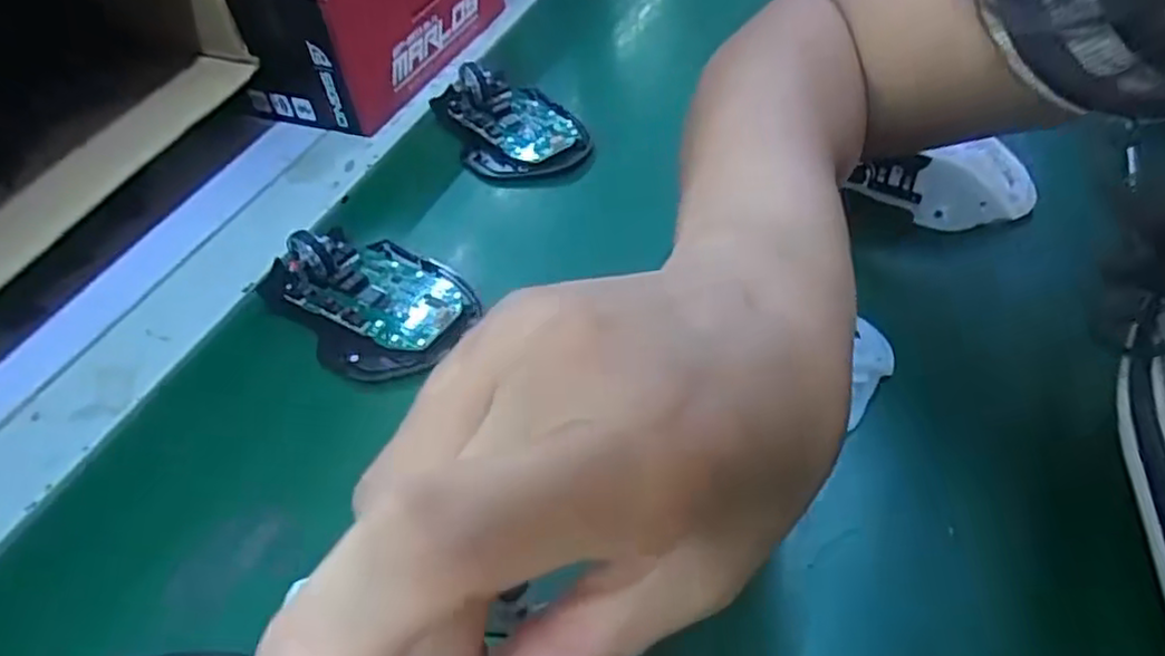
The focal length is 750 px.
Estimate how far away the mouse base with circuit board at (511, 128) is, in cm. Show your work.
Endpoints: (458, 70), (585, 161)
Physical size ≈ 9.5 cm
Apparent size = √((585 - 458)² + (161 - 70)²) = 156 px
Depth = focal length × physical size / apparent size = 750 × 9.5 / 156 = 45.7 cm
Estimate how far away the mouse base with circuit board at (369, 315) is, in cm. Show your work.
Endpoints: (293, 233), (435, 366)
Physical size ≈ 9.4 cm
Apparent size = √((435 - 293)² + (366 - 233)²) = 195 px
Depth = focal length × physical size / apparent size = 750 × 9.4 / 195 = 36.2 cm
